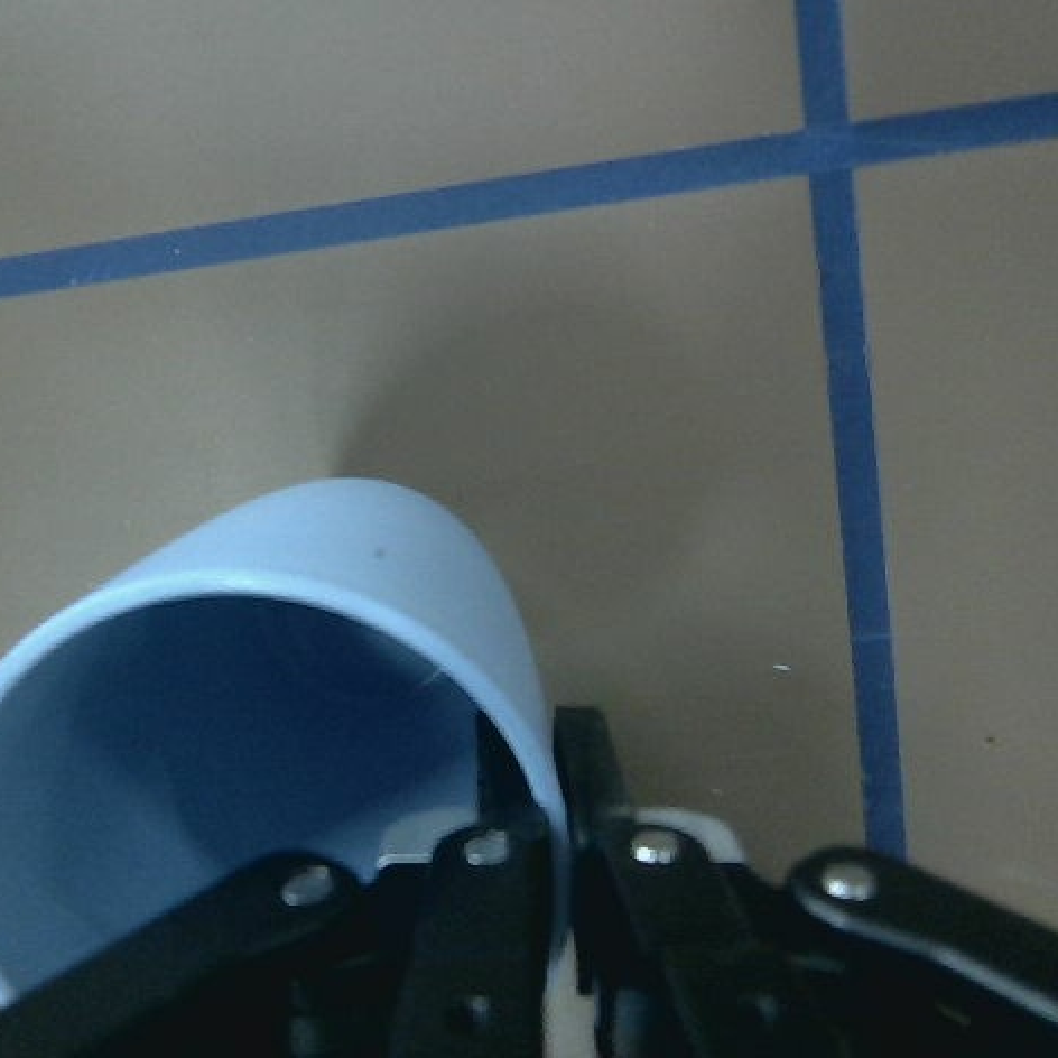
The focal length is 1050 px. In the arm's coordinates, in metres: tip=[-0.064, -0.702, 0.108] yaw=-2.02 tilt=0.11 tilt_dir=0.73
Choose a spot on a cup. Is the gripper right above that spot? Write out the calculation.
Cup: at (274, 687)
Spot straight below the gripper: (566, 603)
Gap right in the image ≈ -0.063 m
Gap up in the image ≈ -0.010 m
Image right, in the arm's axes = (cos(yaw), sin(yaw)) = (cos(-2.02), sin(-2.02)) = (-0.434, -0.901)
Image up, in the arm's axes = (-sin(yaw), cos(yaw)) = (0.901, -0.434)
Move = gap right × image right + gap up × image up = -0.063 × (-0.434, -0.901) + (-0.010) × (0.901, -0.434) = (0.018, 0.061) m
Target = tip + move = (-0.064, -0.702) + (0.018, 0.061) = (-0.046, -0.641) m
Distance to move = √(0.018² + 0.061²) = 0.064 m
Lined up (within 0.02 m)? 0.064 ≥ 0.02, so no
